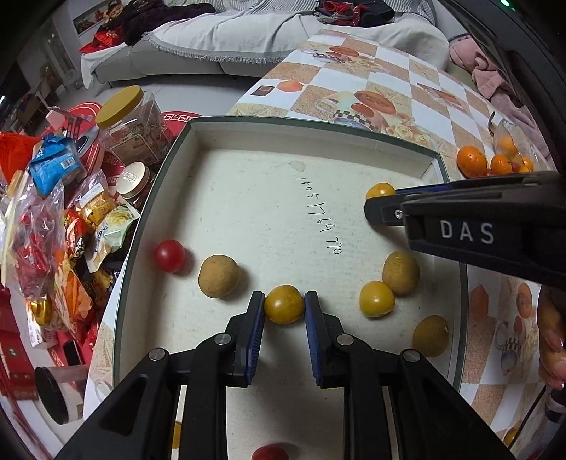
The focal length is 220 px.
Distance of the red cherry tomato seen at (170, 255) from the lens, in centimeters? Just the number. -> 12.1
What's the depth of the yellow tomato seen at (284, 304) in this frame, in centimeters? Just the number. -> 10.8
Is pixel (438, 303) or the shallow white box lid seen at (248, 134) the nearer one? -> pixel (438, 303)
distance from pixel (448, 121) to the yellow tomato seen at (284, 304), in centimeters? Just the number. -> 31.7
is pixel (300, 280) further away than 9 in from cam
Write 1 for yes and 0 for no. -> 0
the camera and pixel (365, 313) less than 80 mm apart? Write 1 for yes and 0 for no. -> 0
